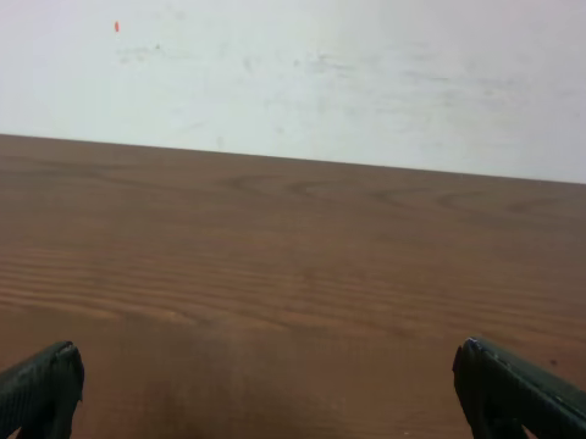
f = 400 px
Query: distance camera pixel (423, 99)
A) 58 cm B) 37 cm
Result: A
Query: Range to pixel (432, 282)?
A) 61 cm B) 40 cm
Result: B
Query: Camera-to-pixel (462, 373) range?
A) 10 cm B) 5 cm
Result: A
